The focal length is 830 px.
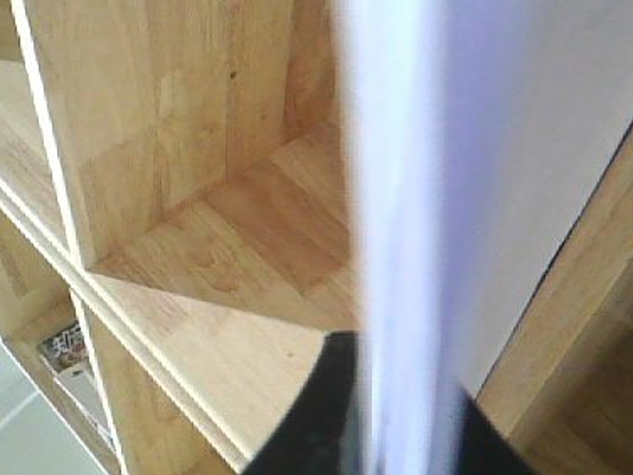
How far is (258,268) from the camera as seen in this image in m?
0.672

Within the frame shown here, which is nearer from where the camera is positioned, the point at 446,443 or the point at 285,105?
the point at 446,443

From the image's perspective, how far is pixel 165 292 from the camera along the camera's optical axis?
2.154 feet

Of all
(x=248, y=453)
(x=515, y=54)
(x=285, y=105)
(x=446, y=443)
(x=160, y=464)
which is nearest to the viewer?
(x=446, y=443)

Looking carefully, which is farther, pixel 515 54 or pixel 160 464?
pixel 160 464

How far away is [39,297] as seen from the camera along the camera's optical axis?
1.169 metres

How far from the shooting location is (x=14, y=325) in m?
1.179

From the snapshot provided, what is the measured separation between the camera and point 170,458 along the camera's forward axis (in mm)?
1044

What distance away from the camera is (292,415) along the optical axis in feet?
0.305

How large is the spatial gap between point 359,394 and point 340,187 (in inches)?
24.86

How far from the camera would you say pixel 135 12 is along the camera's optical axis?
0.515 m

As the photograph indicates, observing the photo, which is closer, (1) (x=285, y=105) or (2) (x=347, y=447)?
(2) (x=347, y=447)

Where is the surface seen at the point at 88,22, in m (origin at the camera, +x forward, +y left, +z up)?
(0.496, 0.134, 0.127)

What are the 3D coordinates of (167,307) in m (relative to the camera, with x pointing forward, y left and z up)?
(0.650, 0.112, -0.053)

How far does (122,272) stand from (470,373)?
0.395 metres

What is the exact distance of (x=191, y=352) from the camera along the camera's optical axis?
0.631 metres

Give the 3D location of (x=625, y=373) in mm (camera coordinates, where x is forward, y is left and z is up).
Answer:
(663, -247, -109)

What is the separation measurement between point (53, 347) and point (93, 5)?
0.764 meters

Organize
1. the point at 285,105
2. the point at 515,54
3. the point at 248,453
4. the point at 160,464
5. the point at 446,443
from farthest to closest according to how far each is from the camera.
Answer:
the point at 160,464, the point at 285,105, the point at 248,453, the point at 515,54, the point at 446,443

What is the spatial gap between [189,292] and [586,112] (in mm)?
493

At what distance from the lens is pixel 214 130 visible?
65.6 cm

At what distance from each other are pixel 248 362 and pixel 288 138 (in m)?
0.213

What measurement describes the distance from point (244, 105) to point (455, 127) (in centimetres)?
60.6
